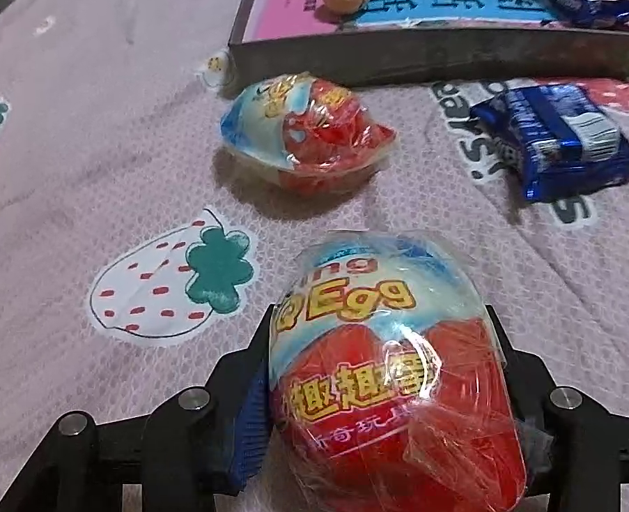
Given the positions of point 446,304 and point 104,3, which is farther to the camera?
point 104,3

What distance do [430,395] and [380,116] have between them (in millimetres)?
171

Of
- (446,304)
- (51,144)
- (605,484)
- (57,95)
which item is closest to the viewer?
(605,484)

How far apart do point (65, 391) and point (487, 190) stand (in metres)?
0.195

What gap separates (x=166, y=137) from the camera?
0.705ft

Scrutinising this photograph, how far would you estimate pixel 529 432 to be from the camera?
68 millimetres

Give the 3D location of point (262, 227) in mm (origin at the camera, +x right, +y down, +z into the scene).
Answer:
(-22, -11, 177)

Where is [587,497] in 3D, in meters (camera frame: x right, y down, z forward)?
(0.039, 0.039, 0.048)

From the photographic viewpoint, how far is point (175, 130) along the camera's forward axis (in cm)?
21.7

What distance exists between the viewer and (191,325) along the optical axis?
6.16 inches

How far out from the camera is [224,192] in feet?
0.622

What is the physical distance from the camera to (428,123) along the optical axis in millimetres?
203

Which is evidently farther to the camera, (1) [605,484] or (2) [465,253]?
(2) [465,253]

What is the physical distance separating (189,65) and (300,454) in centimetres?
24.8

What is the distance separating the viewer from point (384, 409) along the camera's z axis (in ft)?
0.232

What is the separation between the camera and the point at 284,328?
0.090 m

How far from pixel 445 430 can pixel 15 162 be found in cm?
27.8

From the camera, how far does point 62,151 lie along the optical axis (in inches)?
8.69

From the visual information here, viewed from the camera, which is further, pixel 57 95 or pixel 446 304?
pixel 57 95

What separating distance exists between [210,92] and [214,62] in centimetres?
3.0

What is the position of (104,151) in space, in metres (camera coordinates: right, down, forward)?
(-0.119, -0.054, 0.215)

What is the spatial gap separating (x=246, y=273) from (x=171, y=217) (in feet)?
0.158

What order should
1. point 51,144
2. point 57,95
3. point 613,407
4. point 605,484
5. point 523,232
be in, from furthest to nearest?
1. point 57,95
2. point 51,144
3. point 523,232
4. point 613,407
5. point 605,484
